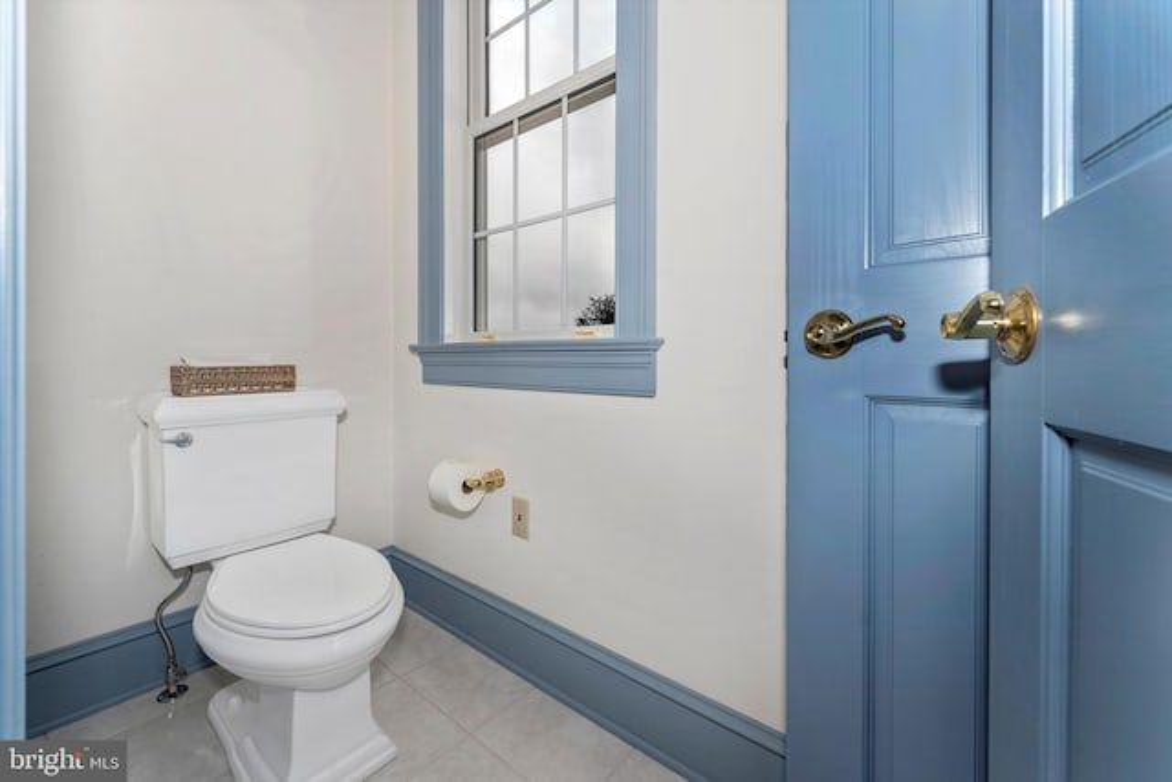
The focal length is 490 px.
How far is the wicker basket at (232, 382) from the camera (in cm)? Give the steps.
Opposite edges: (169, 380), (296, 380)
Real span ≈ 35.5 cm
Span in the image = 296 − 169 = 127 px
Depth = focal length × real span ÷ span in the image = 490 × 35.5 ÷ 127 = 137.0 cm
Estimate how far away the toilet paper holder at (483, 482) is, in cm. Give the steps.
Opposite edges: (461, 490), (505, 475)
Real span ≈ 14.2 cm
Span in the image = √((505 − 461)² + (490 − 475)²) = 46 px
Depth = focal length × real span ÷ span in the image = 490 × 14.2 ÷ 46 = 151.3 cm
